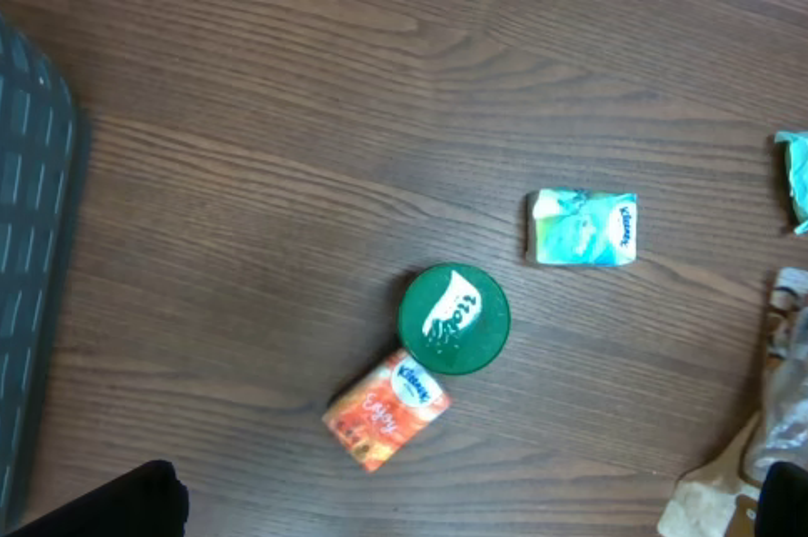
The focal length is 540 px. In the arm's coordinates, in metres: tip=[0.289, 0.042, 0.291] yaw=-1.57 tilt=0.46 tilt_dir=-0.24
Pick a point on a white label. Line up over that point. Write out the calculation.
White label: pixel (414, 384)
Spot straight below the gripper: (398, 349)
Offset right in the picture ≈ 0.010 m
Offset up in the picture ≈ -0.024 m
Picture right, in the arm's axes = (cos(yaw), sin(yaw)) = (cos(-1.57), sin(-1.57)) = (0.001, -1.000)
Picture up, in the arm's axes = (-sin(yaw), cos(yaw)) = (1.000, 0.001)
Move = offset right × picture right + offset up × picture up = 0.010 × (0.001, -1.000) + (-0.024) × (1.000, 0.001) = (-0.024, -0.010) m
Goal = tip + move = (0.289, 0.042) + (-0.024, -0.010) = (0.265, 0.032) m
Distance to move = √((-0.024)² + (-0.010)²) = 0.026 m
Lined up already (within 0.02 m)? 0.026 ≥ 0.02, so no
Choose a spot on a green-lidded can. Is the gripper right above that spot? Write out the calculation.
Green-lidded can: pixel (454, 319)
Spot straight below the gripper: (398, 349)
Offset right in the picture ≈ 0.029 m
Offset up in the picture ≈ 0.023 m
Picture right, in the arm's axes = (cos(yaw), sin(yaw)) = (cos(-1.57), sin(-1.57)) = (0.001, -1.000)
Picture up, in the arm's axes = (-sin(yaw), cos(yaw)) = (1.000, 0.001)
Move = offset right × picture right + offset up × picture up = 0.029 × (0.001, -1.000) + 0.023 × (1.000, 0.001) = (0.023, -0.029) m
Goal = tip + move = (0.289, 0.042) + (0.023, -0.029) = (0.312, 0.013) m
Distance to move = √(0.023² + (-0.029)²) = 0.037 m
Lined up (within 0.02 m)? 0.037 ≥ 0.02, so no
